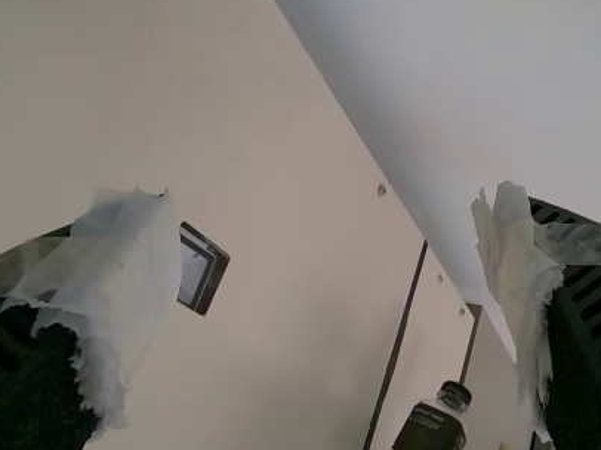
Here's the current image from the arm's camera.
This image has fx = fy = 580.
What is the distance between the camera and the spot at pixel (58,203)? Reply in plain English.
Answer: About 35.1 cm.
Depth difference? the spot at pixel (125,22) vs. the spot at pixel (37,308). Reply in plain English.
Answer: That's about 27.7 cm.
Of the spot at pixel (51,218) and the spot at pixel (314,191), which sits deeper in the scene? Reply in plain English.
Answer: That would be the spot at pixel (314,191).
